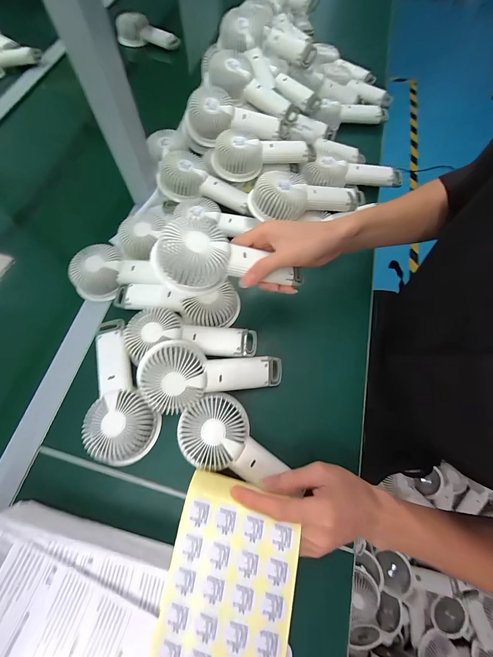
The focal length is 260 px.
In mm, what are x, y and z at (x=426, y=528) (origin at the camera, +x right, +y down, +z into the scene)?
(186, 206, 303)

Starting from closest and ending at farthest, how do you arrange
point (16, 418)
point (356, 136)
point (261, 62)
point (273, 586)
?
point (273, 586), point (261, 62), point (356, 136), point (16, 418)

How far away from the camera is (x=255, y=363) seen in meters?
0.353

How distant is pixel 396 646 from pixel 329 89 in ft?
4.375

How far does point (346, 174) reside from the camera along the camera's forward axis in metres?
0.468

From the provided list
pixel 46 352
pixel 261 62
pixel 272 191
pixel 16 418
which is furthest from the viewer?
pixel 46 352

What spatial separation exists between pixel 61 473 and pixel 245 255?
0.347 metres

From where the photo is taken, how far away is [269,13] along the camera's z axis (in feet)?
1.877

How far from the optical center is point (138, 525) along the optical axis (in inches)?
12.67

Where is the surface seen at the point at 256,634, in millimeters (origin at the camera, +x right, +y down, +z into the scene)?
(7, 259, 247)

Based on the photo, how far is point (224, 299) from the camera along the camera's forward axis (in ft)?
1.243

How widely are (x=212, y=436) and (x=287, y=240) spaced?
0.800 ft

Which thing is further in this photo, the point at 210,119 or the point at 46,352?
the point at 46,352

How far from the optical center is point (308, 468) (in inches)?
11.93

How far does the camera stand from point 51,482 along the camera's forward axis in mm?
319

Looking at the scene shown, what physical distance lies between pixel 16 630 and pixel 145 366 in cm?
24.8

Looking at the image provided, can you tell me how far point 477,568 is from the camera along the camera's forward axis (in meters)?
0.299

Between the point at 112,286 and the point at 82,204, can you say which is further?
the point at 82,204

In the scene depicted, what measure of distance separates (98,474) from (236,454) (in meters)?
0.177

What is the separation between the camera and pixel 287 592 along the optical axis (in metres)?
0.253

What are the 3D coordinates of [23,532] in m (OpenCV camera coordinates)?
(-0.224, 0.201, 0.267)

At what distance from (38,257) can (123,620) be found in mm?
875

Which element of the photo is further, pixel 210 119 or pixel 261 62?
pixel 261 62
